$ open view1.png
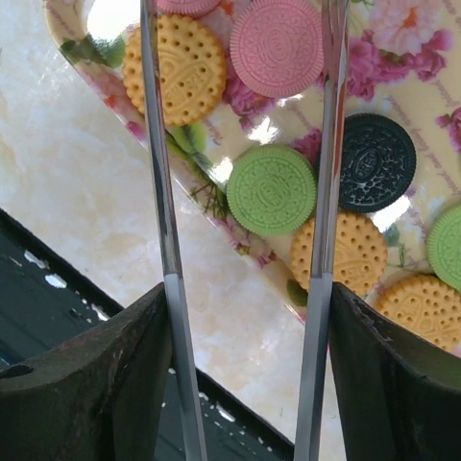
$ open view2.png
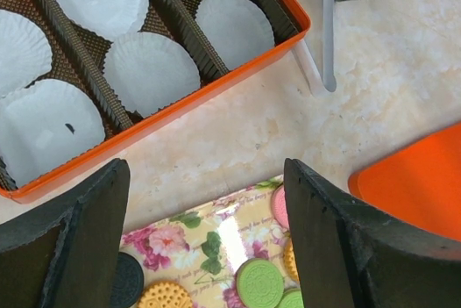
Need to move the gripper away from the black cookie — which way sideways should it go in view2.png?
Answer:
right
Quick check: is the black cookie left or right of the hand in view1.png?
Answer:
right
